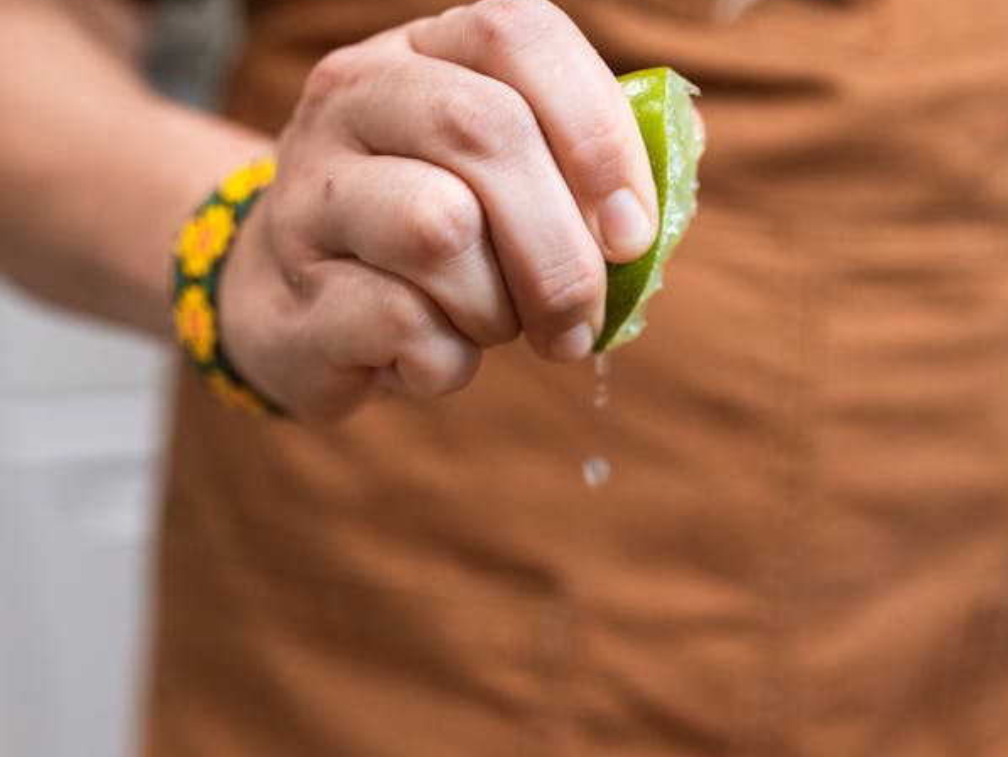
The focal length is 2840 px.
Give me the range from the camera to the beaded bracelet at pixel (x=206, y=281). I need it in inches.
Approx. 25.2 inches.
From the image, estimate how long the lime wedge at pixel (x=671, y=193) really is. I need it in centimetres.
Approx. 5.5 centimetres.
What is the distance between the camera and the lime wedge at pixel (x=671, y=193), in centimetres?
Approx. 55.3 centimetres.
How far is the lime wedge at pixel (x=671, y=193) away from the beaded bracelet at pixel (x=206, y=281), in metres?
Approx. 0.136 metres.
